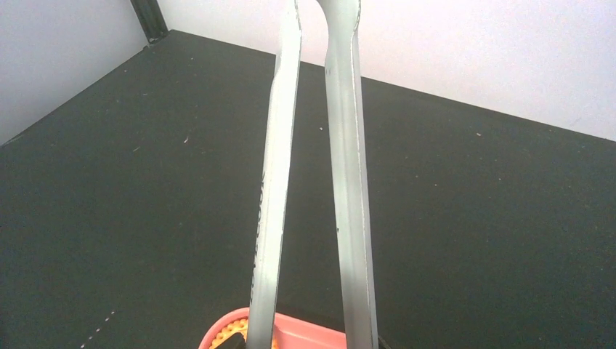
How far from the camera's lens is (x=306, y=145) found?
34.3 cm

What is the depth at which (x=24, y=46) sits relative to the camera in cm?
40.3

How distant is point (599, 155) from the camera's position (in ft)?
1.050

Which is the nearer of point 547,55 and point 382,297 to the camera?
point 382,297

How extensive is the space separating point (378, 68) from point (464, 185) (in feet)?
0.685

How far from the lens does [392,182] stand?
12.10 inches

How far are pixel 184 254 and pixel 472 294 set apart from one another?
0.766ft

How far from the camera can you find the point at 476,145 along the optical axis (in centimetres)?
33.5

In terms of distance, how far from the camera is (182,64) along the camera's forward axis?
45.6 centimetres

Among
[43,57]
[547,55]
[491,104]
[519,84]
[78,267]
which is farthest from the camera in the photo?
[43,57]

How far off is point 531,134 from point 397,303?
251 millimetres

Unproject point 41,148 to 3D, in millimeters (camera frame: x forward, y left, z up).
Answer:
(357, 302, 31)

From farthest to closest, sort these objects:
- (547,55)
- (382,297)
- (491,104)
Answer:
(491,104)
(547,55)
(382,297)

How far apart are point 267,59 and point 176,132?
0.179 m

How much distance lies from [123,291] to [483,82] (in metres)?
0.438

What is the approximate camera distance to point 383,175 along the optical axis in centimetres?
31.3

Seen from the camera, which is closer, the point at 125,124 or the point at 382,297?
the point at 382,297

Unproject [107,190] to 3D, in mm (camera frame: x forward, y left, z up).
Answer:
(314, 198, -15)

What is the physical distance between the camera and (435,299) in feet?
0.779

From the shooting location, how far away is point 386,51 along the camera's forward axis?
1.333 ft

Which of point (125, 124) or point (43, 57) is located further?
point (43, 57)

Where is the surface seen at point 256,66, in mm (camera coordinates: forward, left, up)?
(447, 69, 155)

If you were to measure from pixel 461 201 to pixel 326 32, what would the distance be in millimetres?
281
